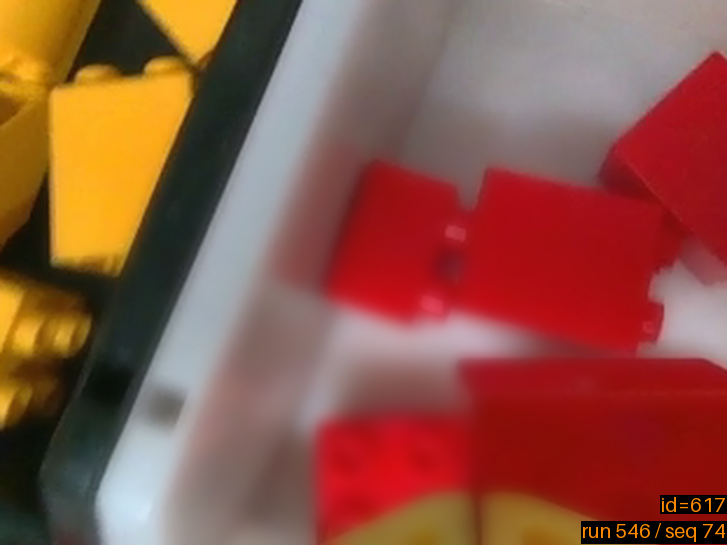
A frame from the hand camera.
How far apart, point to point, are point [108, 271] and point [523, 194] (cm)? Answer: approx. 9.3 centimeters
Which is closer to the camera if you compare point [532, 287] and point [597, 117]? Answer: point [532, 287]
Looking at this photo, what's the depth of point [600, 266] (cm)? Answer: approx. 18.3 centimeters
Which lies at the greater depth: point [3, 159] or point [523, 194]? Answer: point [3, 159]
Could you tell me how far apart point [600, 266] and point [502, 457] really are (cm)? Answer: approx. 9.2 centimeters
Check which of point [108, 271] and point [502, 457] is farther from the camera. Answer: point [108, 271]
